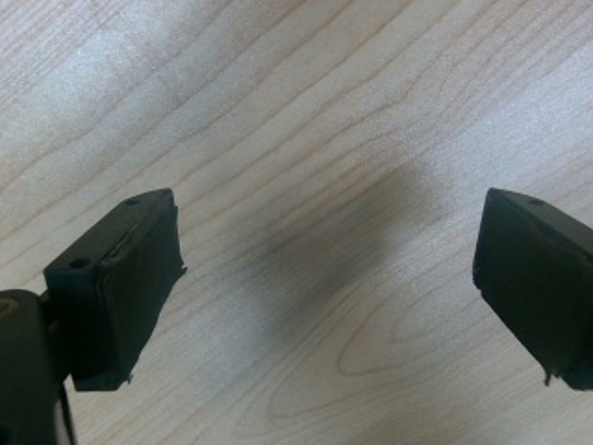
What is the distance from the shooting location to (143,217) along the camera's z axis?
89mm

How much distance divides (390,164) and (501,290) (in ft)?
0.157

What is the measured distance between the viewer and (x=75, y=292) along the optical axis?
0.069 metres

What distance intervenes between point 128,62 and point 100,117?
0.019 metres

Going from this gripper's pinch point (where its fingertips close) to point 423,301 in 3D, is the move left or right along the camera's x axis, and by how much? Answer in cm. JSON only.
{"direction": "right", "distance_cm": 3.1}

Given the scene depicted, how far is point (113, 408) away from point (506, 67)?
17.1 centimetres

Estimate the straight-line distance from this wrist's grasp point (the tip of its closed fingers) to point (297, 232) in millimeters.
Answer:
19

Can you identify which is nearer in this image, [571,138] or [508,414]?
[571,138]

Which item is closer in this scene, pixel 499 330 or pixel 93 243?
pixel 93 243

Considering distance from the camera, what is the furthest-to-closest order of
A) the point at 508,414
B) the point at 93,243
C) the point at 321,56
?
the point at 508,414 > the point at 321,56 > the point at 93,243

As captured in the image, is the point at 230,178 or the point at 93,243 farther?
the point at 230,178

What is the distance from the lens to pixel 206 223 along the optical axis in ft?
0.420

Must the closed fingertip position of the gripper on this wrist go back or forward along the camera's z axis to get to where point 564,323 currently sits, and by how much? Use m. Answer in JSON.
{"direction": "back", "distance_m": 0.037}

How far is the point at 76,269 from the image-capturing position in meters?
0.069

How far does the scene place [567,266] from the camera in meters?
0.073

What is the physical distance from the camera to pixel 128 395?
0.142m

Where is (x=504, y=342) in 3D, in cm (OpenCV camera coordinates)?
(7.0, 4.0, 13.3)

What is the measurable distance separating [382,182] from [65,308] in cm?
9.0

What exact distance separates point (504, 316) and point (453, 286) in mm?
36

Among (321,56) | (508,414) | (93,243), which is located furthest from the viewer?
(508,414)

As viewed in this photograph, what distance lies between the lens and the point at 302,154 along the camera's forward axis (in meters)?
0.122

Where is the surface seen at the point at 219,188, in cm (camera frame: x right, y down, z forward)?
(-2.4, -1.1, 12.6)

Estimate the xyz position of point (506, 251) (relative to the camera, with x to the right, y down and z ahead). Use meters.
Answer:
(0.049, 0.007, 0.093)

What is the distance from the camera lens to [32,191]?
0.419ft

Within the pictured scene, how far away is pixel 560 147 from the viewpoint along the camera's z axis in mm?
119

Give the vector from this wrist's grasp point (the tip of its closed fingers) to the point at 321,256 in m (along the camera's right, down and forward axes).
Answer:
(-0.003, 0.009, 0.018)
